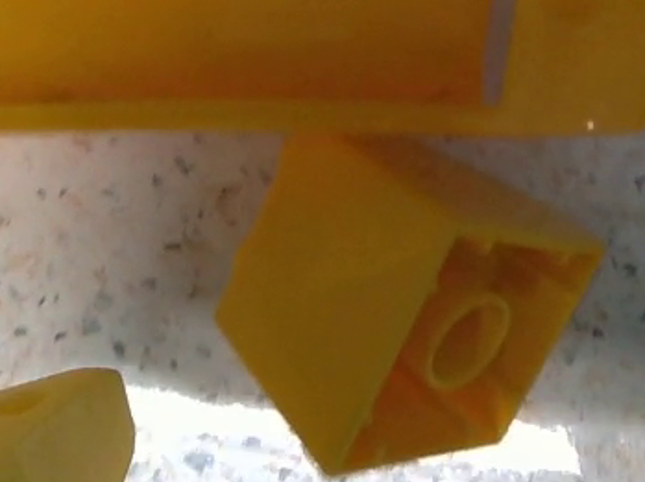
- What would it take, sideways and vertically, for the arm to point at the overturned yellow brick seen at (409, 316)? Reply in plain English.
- Slide 0.003 m to the left and 0.023 m up.
